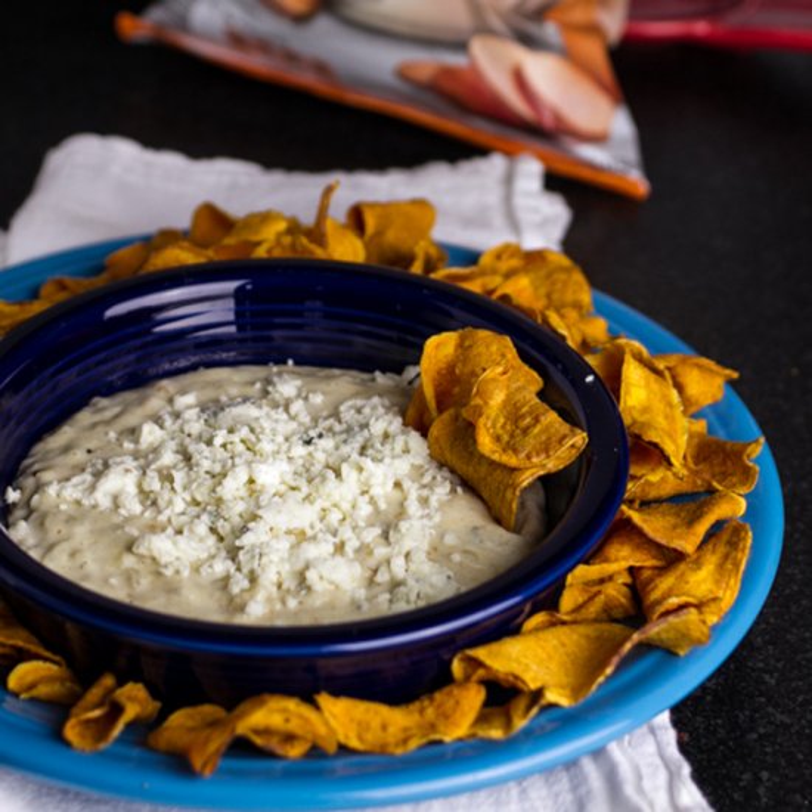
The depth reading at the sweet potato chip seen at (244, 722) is 53.6 cm.
